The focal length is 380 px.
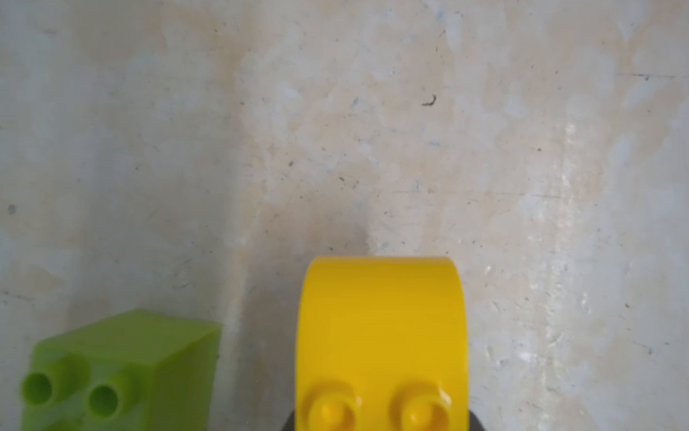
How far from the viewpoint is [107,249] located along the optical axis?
13.3 centimetres

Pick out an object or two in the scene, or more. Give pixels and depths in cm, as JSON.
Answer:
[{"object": "yellow round-ended lego brick", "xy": [383, 317], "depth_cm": 6.6}]

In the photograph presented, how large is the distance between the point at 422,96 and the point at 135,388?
112 mm

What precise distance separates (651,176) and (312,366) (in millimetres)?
124

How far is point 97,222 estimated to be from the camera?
5.24 inches

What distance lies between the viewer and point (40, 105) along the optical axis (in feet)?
0.441

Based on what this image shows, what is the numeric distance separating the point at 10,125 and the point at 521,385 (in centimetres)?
19.0

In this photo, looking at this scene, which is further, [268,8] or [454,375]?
[268,8]

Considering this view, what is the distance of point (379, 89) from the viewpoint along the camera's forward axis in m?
0.124

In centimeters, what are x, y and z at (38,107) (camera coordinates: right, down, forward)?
(-10.3, -3.4, 13.5)

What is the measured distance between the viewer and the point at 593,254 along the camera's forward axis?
11.8cm

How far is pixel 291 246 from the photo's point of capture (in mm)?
127

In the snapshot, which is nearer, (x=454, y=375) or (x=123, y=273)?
(x=454, y=375)

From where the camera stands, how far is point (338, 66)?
0.412ft

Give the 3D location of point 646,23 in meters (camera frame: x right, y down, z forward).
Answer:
(0.101, -0.060, 0.117)

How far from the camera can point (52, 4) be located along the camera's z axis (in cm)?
13.4

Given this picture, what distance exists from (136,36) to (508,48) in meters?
0.125

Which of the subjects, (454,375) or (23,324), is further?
(23,324)
